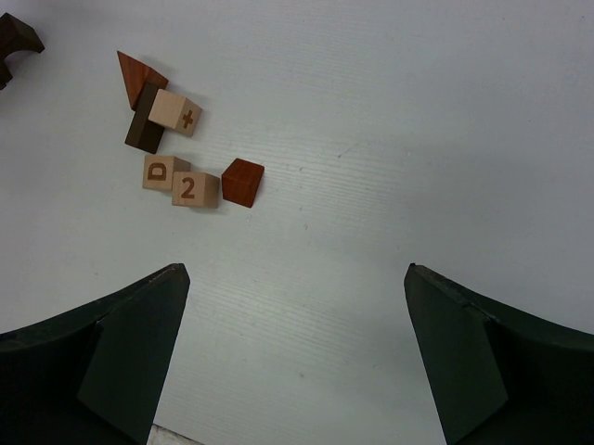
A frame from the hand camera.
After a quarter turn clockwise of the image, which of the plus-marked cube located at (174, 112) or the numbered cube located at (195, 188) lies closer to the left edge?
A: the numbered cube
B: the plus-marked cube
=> A: the numbered cube
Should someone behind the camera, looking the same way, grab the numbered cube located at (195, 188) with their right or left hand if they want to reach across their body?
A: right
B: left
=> A: right
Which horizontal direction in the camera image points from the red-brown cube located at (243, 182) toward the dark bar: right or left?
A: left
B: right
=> A: left
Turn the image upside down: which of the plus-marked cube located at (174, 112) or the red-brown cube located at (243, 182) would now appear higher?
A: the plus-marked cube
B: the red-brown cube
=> B: the red-brown cube
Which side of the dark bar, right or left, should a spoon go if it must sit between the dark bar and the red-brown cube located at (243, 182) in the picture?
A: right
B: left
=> A: right
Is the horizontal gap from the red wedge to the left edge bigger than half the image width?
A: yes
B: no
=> B: no
